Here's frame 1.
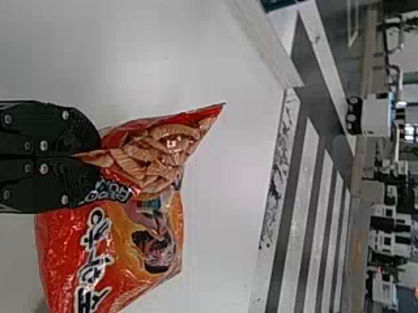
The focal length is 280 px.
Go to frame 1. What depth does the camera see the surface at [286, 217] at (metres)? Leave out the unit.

2.95

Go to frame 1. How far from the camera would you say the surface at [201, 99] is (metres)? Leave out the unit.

0.42

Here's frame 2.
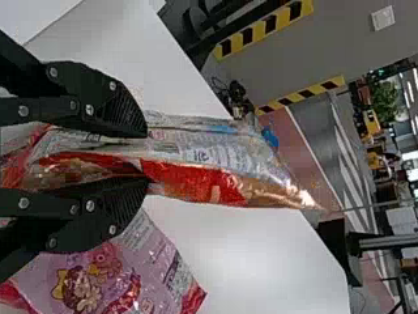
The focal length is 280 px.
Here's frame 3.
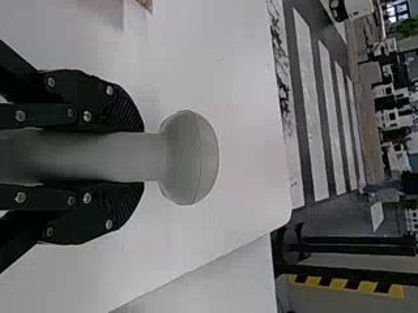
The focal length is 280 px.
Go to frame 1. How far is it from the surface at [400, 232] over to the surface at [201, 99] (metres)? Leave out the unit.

9.84

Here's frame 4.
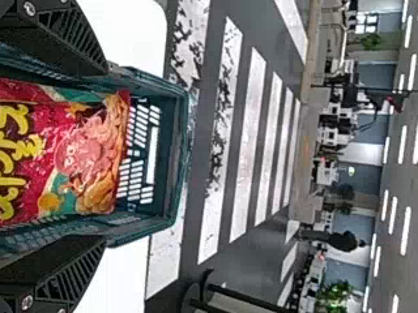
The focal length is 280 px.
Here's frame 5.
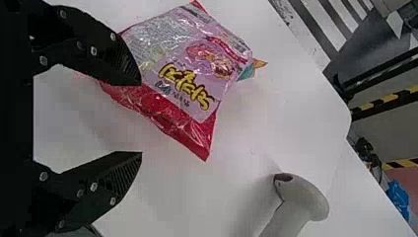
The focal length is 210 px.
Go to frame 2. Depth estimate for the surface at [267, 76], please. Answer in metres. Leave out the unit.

2.26

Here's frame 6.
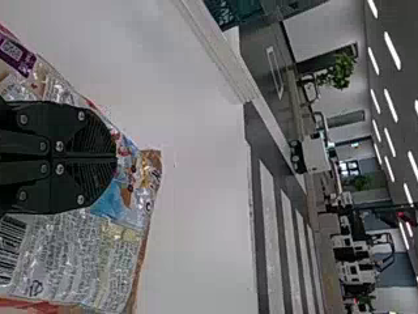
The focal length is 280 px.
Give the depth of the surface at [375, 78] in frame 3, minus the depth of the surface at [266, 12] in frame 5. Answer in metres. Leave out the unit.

5.37

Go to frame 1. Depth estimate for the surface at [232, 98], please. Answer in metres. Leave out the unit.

0.49

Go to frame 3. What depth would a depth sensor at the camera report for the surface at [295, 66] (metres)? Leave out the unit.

3.01

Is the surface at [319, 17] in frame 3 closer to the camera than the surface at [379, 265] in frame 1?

Yes.

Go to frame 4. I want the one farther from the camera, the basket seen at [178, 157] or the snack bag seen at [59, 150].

basket

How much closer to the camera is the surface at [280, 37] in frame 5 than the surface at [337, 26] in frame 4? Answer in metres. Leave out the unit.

5.82

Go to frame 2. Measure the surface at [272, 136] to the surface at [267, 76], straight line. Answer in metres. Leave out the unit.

0.59

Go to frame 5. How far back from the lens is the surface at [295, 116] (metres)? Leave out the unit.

0.45

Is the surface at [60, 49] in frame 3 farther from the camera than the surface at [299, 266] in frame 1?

No.

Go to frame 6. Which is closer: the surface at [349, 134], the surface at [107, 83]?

surface at [107, 83]

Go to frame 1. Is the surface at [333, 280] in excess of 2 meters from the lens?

Yes.

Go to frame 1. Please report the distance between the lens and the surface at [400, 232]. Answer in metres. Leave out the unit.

8.35

